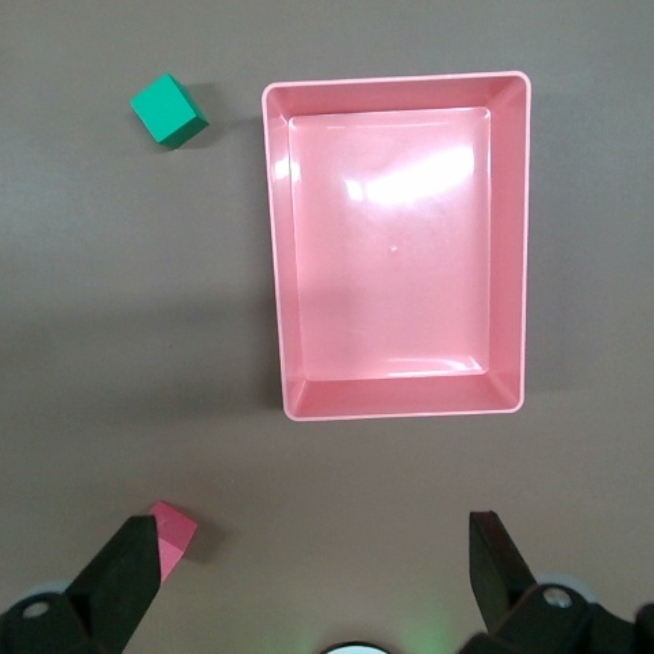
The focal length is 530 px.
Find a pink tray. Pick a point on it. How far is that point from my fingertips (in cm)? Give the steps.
Where the fingertips would meet: pixel (314, 521), depth ≈ 16.4 cm
Pink tray: pixel (394, 409), depth ≈ 54.0 cm
Forward = object depth - fingertip depth = 54.0 - 16.4 = 37.6 cm
Right of the fingertips ≈ 5.7 cm
Down from the fingertips ≈ 2.2 cm
Total distance = √(forward² + right² + down²) = √(37.6² + 5.7² + 2.2²) = 38.1 cm
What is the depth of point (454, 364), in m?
0.620
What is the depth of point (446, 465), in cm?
64.8
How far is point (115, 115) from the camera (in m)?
0.570
